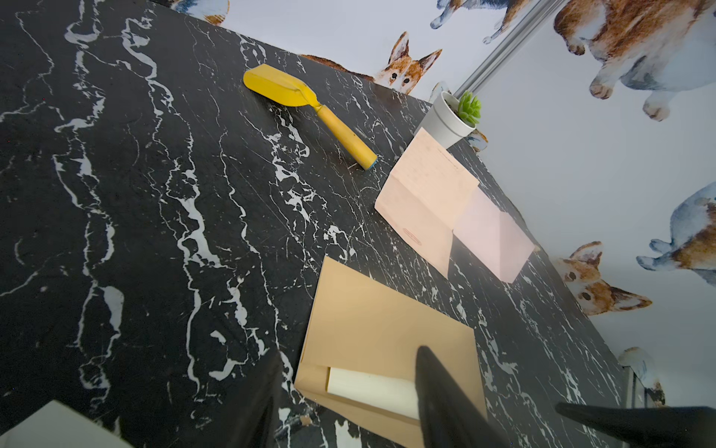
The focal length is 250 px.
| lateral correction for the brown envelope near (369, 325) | Right |
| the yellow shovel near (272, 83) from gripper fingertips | 31.6 centimeters |
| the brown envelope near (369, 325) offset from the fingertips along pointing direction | 11.0 centimeters |
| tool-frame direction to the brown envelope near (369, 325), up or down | Down |
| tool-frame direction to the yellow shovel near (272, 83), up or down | Up |
